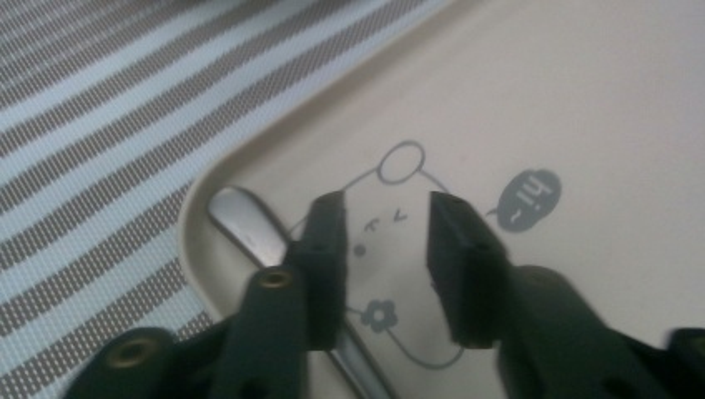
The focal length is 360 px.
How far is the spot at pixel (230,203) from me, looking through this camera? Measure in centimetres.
13.5 centimetres
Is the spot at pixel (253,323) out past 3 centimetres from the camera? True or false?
True
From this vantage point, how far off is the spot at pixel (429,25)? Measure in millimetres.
160 millimetres
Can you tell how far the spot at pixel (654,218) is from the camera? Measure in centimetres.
14.0 centimetres
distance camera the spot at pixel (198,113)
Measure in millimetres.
153 millimetres
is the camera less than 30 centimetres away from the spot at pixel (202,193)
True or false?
True
